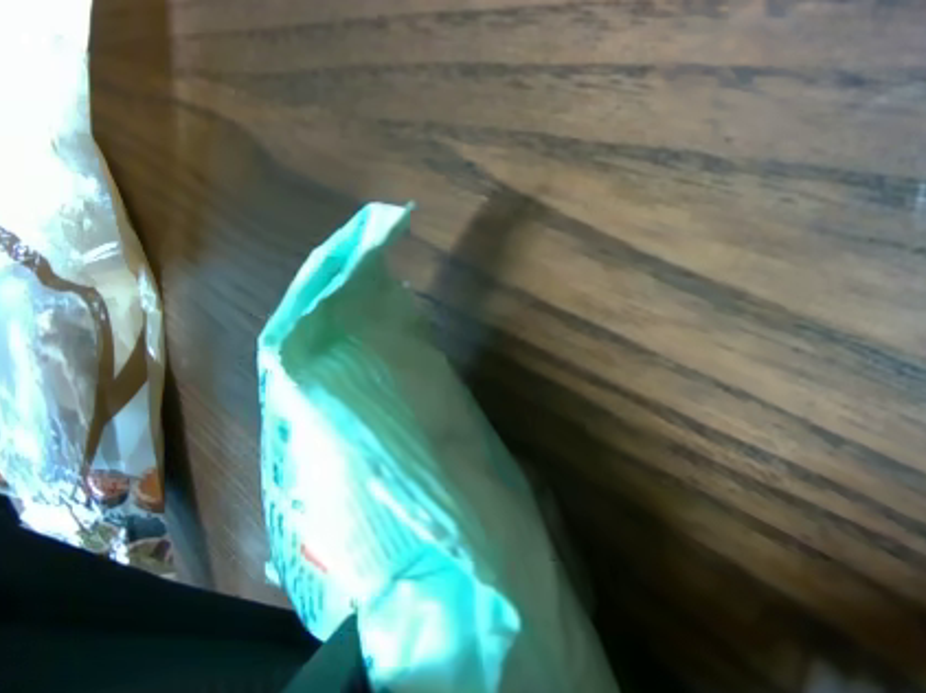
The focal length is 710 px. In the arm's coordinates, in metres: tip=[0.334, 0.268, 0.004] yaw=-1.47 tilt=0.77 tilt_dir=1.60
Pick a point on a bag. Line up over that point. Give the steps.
Bag: at (407, 529)
Spot straight below the gripper: (569, 609)
Offset right in the picture ≈ -0.003 m
Offset up in the picture ≈ 0.024 m
Picture right, in the arm's axes = (cos(yaw), sin(yaw)) = (cos(-1.47), sin(-1.47)) = (0.101, -0.995)
Picture up, in the arm's axes = (-sin(yaw), cos(yaw)) = (0.995, 0.101)
Move = offset right × picture right + offset up × picture up = -0.003 × (0.101, -0.995) + 0.024 × (0.995, 0.101) = (0.024, 0.005) m
Target = tip + move = (0.334, 0.268) + (0.024, 0.005) = (0.358, 0.273) m
Length of the move = √(0.024² + 0.005²) = 0.025 m
Lined up before moving (within 0.02 m)? 0.025 ≥ 0.02, so no
